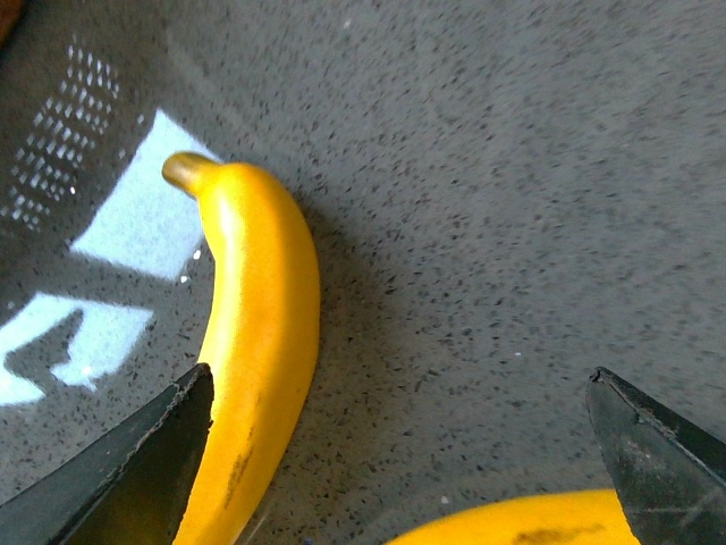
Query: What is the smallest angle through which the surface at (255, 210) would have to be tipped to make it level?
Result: Roughly 21°.
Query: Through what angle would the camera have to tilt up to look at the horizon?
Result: Roughly 75°.
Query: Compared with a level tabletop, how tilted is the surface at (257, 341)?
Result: Roughly 24°.
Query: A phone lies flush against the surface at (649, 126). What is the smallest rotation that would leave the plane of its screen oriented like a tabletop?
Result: Roughly 0°.
